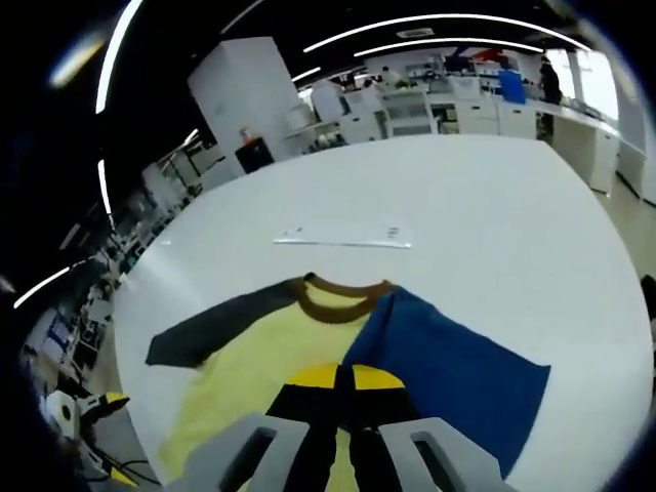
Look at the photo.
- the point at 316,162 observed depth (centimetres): 79.9
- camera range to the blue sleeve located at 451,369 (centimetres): 16.9
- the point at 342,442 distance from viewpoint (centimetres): 15.2
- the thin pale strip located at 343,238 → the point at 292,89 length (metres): 3.373
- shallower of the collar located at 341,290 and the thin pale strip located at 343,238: collar
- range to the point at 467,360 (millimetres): 169
